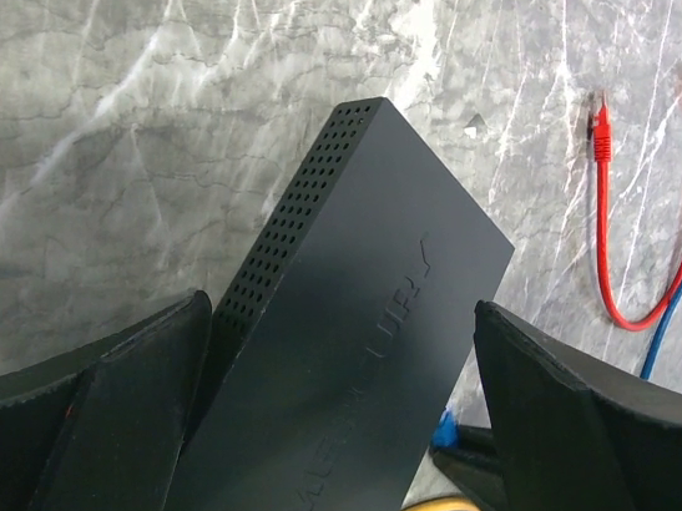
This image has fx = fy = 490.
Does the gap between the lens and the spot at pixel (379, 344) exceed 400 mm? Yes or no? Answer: No
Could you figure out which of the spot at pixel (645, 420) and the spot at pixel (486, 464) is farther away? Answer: The spot at pixel (486, 464)
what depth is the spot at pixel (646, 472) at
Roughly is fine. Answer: 59 mm
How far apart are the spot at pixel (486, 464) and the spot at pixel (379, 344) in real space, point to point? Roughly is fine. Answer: 88 mm
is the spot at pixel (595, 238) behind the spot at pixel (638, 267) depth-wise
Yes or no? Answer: No
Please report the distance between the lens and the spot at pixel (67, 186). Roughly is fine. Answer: 129 mm
